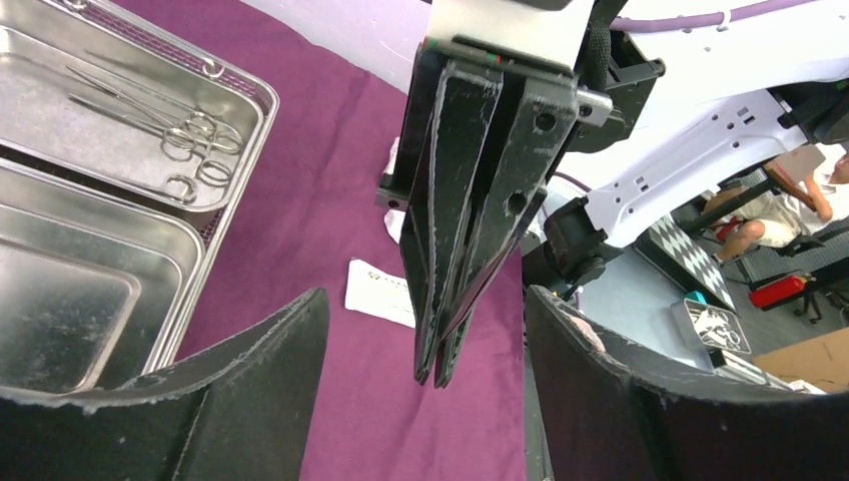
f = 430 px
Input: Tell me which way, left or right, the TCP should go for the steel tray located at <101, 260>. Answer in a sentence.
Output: The side of the gripper that the steel tray located at <101, 260> is on is the left.
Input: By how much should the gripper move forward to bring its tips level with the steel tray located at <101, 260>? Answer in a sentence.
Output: Measured along the approach axis, the fingertips are short of the steel tray located at <101, 260> by 113mm.
